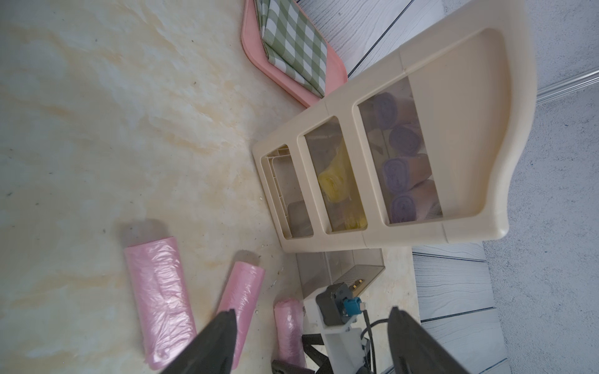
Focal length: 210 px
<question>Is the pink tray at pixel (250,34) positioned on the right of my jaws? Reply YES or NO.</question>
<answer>NO</answer>
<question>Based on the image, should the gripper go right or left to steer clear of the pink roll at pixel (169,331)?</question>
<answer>Right</answer>
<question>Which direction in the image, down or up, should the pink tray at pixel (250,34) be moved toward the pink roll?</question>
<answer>Down</answer>
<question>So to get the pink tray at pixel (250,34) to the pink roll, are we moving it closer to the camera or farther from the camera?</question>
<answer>Closer</answer>
